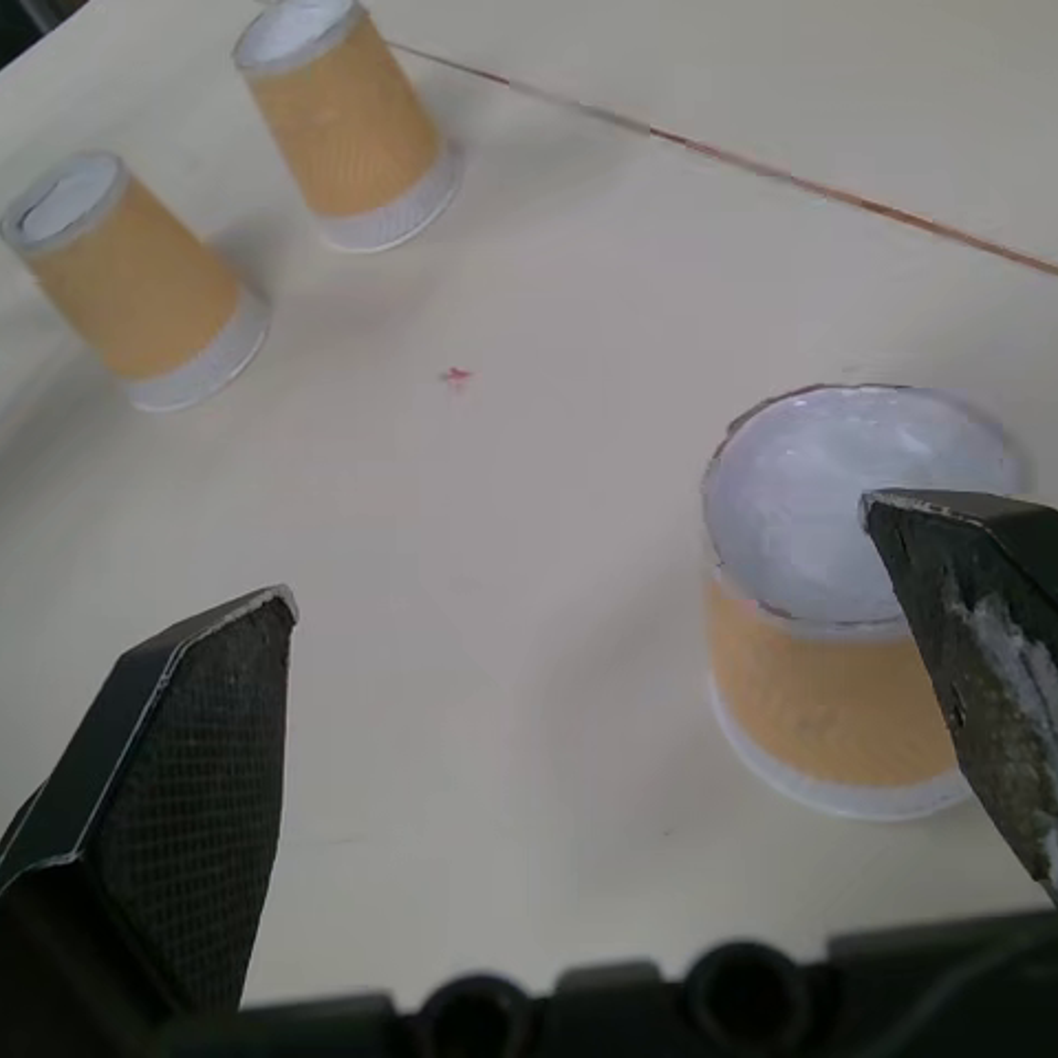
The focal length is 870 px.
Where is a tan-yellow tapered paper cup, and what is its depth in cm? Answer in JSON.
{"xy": [148, 296], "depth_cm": 32.5}
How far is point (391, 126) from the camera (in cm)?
34.0
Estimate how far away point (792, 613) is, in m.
0.144
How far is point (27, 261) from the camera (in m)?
0.312
